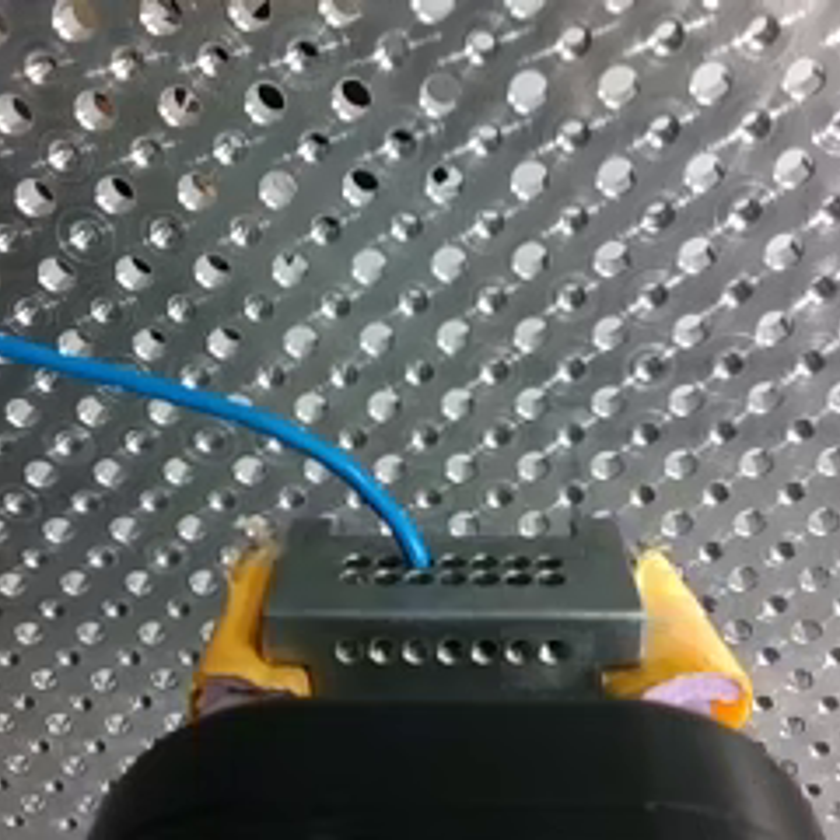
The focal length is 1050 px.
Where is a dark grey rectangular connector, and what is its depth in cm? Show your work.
Location: (509, 621)
Edge pixels: (263, 612), (638, 608)
Span in pixels = √((638 - 263)² + (612 - 608)²) = 375 px
Real span ≈ 4.3 cm
Depth = focal length · real span / span in pixels = 1050 · 4.3 / 375 = 12.0 cm
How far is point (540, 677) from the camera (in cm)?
12.2
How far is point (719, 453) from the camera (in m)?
0.29
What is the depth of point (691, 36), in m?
0.23
